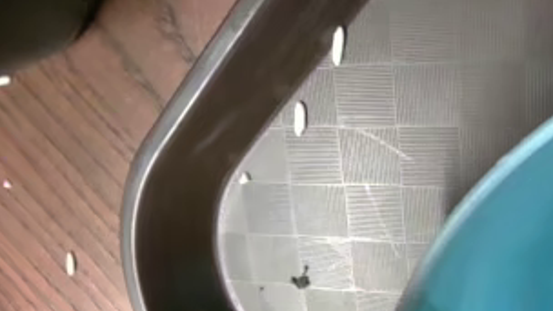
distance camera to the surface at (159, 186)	13 cm
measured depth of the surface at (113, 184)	16 cm
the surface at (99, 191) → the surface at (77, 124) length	2 cm
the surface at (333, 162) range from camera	12 cm
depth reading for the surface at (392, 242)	12 cm
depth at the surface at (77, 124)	16 cm
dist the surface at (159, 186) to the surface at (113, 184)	3 cm
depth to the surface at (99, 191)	16 cm
